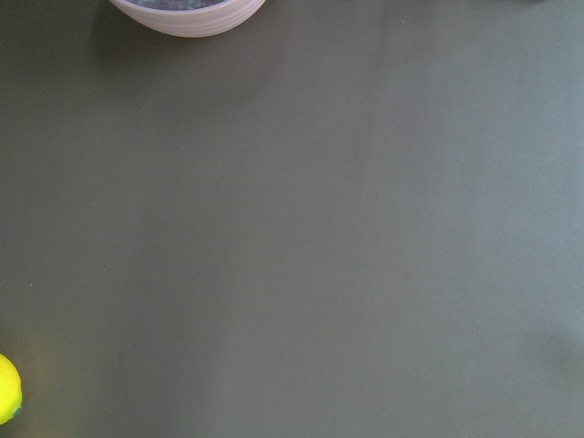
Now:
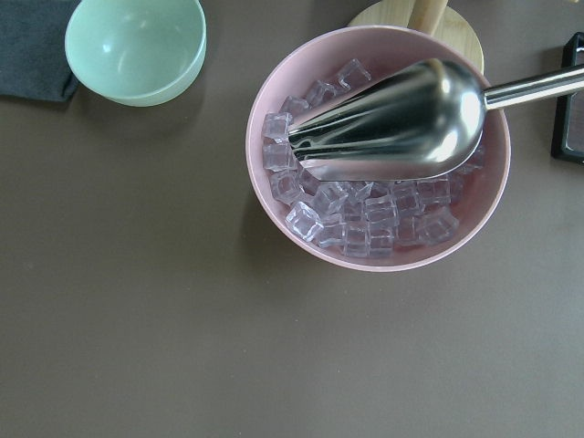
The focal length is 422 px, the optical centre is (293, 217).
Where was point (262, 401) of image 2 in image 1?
[113, 177]
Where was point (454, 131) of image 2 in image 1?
out of view
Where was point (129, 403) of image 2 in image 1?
out of view
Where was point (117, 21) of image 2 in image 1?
out of view
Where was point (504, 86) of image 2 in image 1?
out of view
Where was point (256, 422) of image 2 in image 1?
[109, 195]
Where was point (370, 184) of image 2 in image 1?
out of view
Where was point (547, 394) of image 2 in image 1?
[362, 155]
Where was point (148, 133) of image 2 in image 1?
out of view
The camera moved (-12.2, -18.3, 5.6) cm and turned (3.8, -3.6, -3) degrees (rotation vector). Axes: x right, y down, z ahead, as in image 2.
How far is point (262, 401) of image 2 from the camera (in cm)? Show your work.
Match in image 1: (113, 177)
Lens distortion: small
Without the rotation = (113, 177) rotated by (-3.8, 3.6, 3) degrees = (146, 197)
Shift in y = 197 - 401 = -204 px
Pixels from centre = 197 - 217 = -20 px
Depth = (focal length * move down - pixels from centre * move ahead) / shift = (422 * (-18.3) - (-20) * 5.6) / (-204) = (-7722.6 - (-112)) / (-204) = -7610.6 / (-204) = 37.3 cm
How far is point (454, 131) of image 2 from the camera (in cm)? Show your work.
Match in image 1: out of view, so can't triangulate
Depth ≈ 30.2 cm
